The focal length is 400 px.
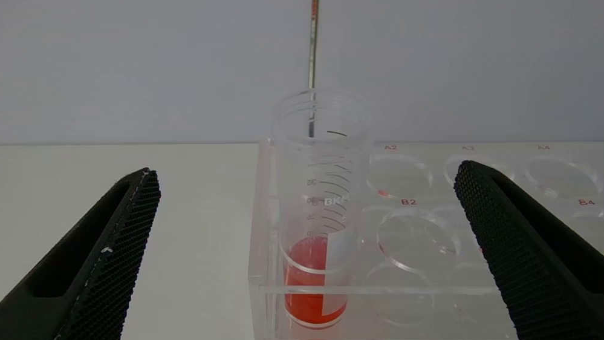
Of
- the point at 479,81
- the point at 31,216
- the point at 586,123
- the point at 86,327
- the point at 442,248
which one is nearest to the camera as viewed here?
the point at 86,327

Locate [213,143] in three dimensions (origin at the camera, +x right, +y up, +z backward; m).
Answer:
(-0.070, 0.021, -0.306)

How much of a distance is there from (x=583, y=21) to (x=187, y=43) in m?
0.250

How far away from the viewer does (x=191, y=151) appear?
297 mm

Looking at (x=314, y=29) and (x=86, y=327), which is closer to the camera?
(x=86, y=327)

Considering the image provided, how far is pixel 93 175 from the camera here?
273 mm

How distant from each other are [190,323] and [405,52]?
212 mm

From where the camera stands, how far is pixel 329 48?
0.263 m

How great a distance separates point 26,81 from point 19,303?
257mm

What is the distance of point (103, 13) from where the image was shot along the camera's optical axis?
0.790 ft

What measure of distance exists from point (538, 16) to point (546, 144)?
0.106m

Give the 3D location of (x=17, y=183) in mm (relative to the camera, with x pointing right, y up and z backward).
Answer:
(-202, -9, -265)

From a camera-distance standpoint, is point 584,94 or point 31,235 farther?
point 584,94

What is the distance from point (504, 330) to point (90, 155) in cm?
28.9

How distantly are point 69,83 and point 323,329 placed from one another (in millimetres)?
239

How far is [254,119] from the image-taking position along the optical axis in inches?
11.63

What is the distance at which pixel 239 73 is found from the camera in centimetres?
27.1

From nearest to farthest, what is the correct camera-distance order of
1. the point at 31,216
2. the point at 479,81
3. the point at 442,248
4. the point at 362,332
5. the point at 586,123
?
1. the point at 362,332
2. the point at 442,248
3. the point at 31,216
4. the point at 479,81
5. the point at 586,123

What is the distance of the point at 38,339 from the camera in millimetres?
62

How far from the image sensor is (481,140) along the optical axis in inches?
12.51

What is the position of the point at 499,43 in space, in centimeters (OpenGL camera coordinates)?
(12.7, 8.1, -26.8)

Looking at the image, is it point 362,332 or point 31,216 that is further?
point 31,216

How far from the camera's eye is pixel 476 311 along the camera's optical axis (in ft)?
0.614
